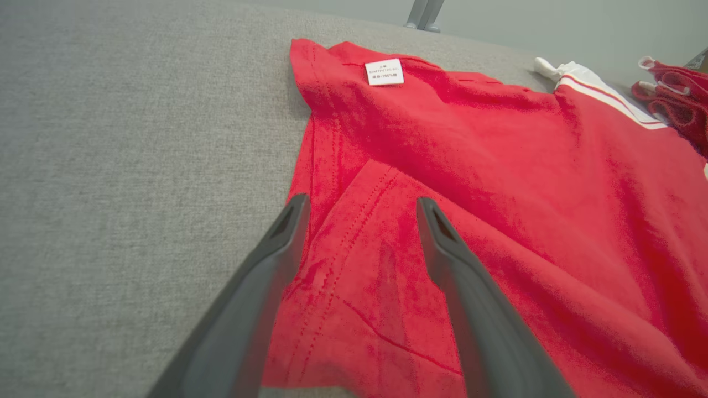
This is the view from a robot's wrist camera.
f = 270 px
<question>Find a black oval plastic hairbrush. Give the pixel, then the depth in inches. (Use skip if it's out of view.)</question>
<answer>skip</answer>
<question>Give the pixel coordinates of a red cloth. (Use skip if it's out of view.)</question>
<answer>(382, 260)</answer>
